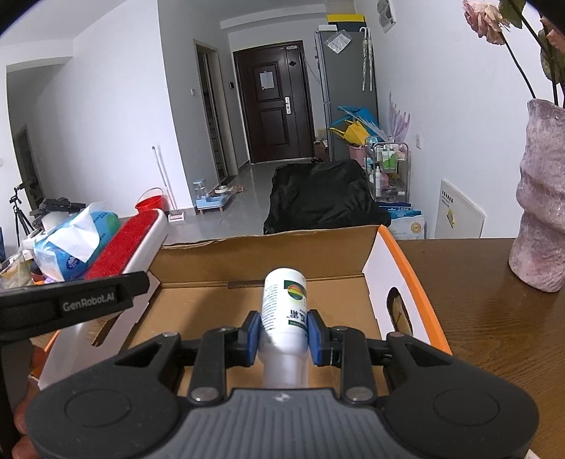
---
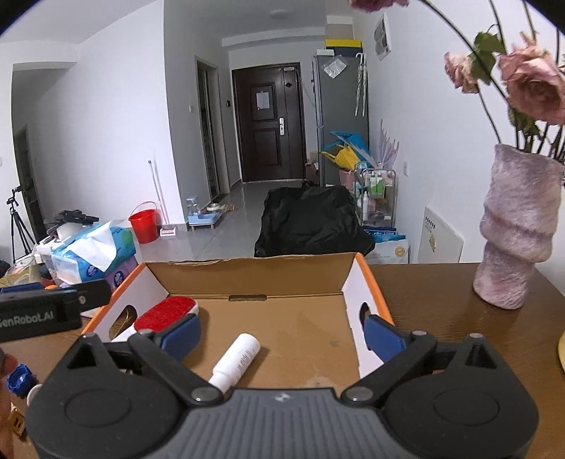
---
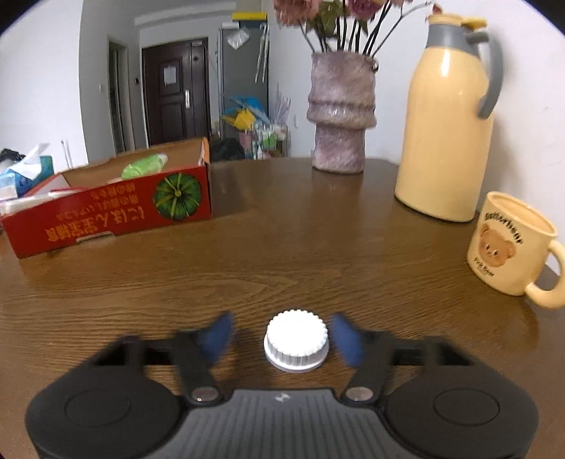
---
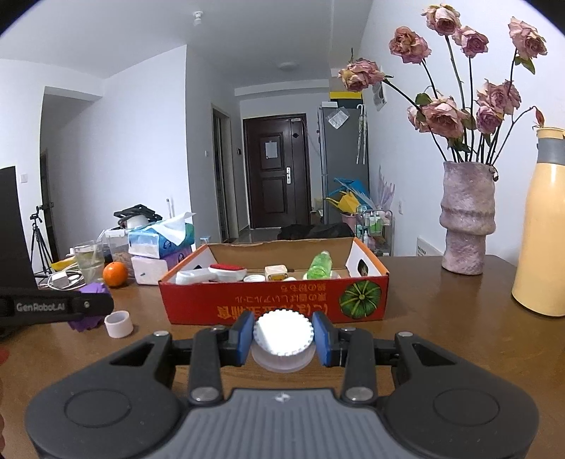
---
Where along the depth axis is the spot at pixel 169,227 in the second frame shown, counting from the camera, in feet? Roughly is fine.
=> ~9 ft.
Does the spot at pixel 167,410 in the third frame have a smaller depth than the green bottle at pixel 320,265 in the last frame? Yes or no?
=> Yes.
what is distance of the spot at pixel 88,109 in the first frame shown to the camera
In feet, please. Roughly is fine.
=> ~7 ft.
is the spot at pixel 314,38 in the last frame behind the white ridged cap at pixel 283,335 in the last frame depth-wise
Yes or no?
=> Yes.
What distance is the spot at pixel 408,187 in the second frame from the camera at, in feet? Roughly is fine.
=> ~5 ft.
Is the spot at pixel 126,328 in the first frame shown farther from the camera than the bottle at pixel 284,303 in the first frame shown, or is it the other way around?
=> The spot at pixel 126,328 in the first frame shown.
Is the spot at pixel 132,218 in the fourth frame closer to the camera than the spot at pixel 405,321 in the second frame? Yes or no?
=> No.
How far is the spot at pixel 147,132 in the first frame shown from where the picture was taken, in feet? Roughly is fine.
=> ~7 ft.
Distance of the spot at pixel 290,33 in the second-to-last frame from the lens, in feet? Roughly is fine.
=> ~5 ft.
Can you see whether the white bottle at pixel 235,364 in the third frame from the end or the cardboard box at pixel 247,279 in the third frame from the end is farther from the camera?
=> The cardboard box.
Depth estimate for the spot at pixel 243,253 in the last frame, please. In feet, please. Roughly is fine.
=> ~2 ft.
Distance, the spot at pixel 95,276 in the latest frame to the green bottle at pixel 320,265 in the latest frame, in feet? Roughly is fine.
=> ~2 ft.
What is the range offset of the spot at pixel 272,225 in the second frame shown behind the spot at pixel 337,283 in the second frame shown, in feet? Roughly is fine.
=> ~3 ft.
